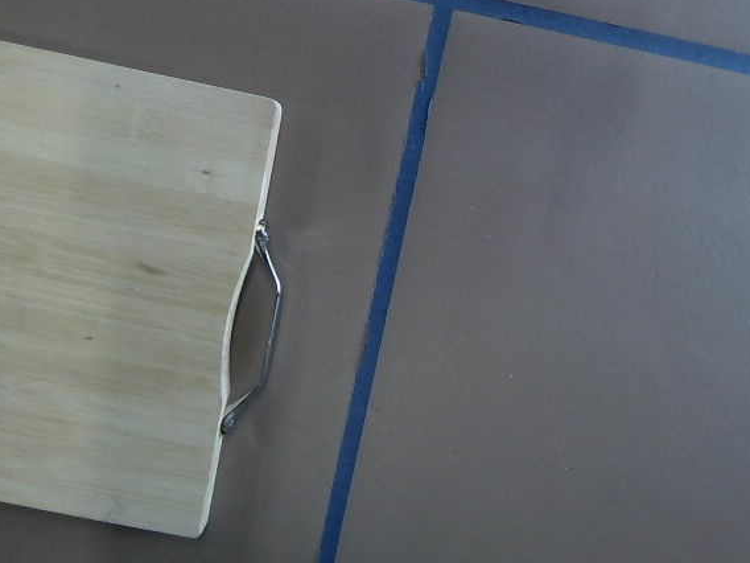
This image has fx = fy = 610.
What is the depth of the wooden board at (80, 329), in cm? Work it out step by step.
True size ≈ 24.3 cm
Edge pixels: (48, 509), (129, 68)
Size in pixels = √((129 − 48)² + (509 − 68)²) = 448 px
Distance = focal length × true size ÷ size in pixels = 610 × 24.3 ÷ 448 = 33.1 cm
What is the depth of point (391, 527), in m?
0.349
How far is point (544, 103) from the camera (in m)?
0.331
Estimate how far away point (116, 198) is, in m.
0.317
